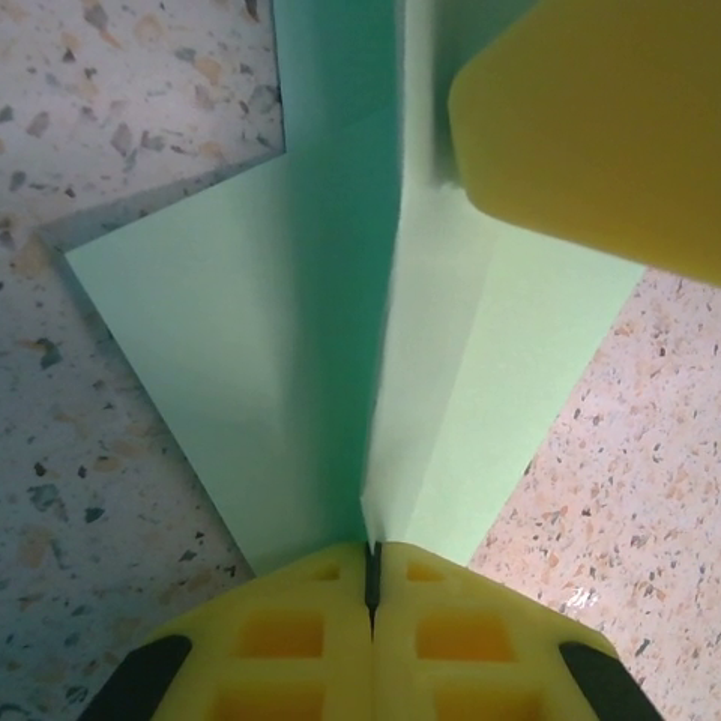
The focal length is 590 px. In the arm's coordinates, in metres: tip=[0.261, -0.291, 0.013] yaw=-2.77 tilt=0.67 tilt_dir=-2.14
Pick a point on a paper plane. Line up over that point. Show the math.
Paper plane: pixel (277, 331)
Where the gripper would land: (361, 564)
Gap right in the picture ≈ -0.015 m
Gap up in the picture ≈ 0.039 m
Picture right, in the arm's axes = (cos(yaw), sin(yaw)) = (cos(-2.77), sin(-2.77)) = (-0.932, -0.363)
Picture up, in the arm's axes = (-sin(yaw), cos(yaw)) = (0.363, -0.932)
Move = gap right × picture right + gap up × picture up = -0.015 × (-0.932, -0.363) + 0.039 × (0.363, -0.932) = (0.028, -0.031) m
Target = tip + move = (0.261, -0.291) + (0.028, -0.031) = (0.289, -0.322) m
Distance to move = √(0.028² + (-0.031)²) = 0.042 m
Lined up before the move (within 0.02 m)? 0.042 ≥ 0.02, so no
